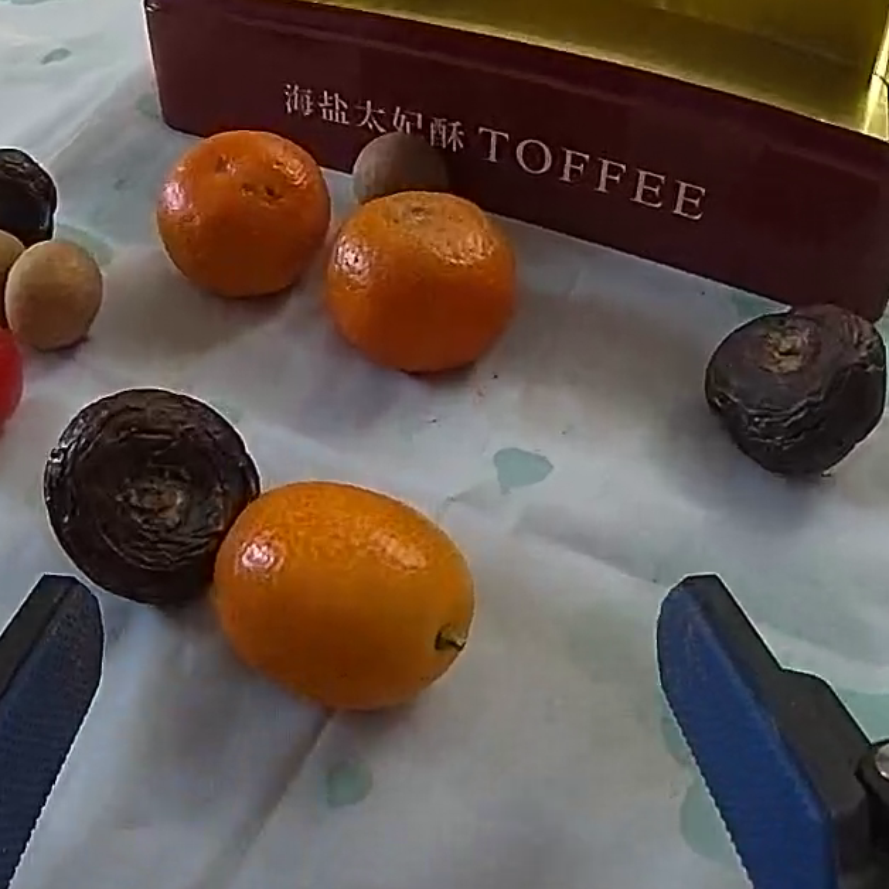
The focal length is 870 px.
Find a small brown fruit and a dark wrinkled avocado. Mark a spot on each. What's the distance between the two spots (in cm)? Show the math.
Small brown fruit: pixel (50, 285), depth: about 19.0 cm
Dark wrinkled avocado: pixel (3, 188), depth: about 20.8 cm
Gap in the image plane: about 3.5 cm
Depth gap = 20.8 - 19.0 = 1.8 cm
Distance = sqrt(gap in the image plane^2 + depth gap^2) = sqrt(3.5^2 + 1.8^2) = 3.9 cm
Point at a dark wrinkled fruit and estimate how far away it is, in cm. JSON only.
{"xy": [797, 387], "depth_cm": 15.7}
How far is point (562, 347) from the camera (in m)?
0.20
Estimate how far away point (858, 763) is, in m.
0.07
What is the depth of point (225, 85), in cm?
25.3
